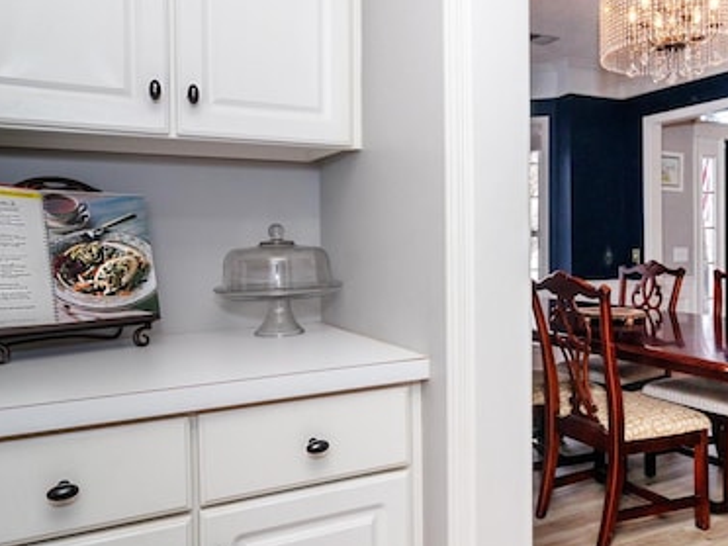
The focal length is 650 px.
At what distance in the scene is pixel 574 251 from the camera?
15.9 feet

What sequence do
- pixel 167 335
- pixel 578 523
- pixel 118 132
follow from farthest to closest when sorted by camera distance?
pixel 578 523, pixel 167 335, pixel 118 132

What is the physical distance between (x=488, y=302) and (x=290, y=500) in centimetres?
51

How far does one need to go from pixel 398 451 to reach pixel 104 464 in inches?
20.1

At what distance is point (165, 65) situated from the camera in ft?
4.72

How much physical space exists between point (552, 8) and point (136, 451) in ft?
12.0

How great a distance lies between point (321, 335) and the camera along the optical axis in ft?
5.43

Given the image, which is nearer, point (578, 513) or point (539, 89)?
point (578, 513)

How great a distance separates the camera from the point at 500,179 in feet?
3.83

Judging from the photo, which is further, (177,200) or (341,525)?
(177,200)

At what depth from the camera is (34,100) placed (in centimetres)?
136

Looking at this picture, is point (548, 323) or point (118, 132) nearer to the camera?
point (118, 132)

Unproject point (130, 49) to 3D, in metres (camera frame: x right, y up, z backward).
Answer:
(-0.48, 0.46, -1.42)

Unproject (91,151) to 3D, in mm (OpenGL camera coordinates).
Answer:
(-654, 297, -1685)

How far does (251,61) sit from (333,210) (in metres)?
0.46

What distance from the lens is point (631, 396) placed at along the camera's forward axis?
256 centimetres

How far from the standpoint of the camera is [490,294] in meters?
1.17

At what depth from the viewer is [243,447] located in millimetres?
1186

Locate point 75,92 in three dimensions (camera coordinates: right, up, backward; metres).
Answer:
(-0.57, 0.36, -1.39)

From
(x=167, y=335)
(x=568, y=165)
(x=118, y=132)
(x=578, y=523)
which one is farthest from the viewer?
(x=568, y=165)

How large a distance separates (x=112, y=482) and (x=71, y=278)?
1.96 ft

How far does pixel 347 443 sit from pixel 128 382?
0.40 meters

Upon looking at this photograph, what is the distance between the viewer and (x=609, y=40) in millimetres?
2906
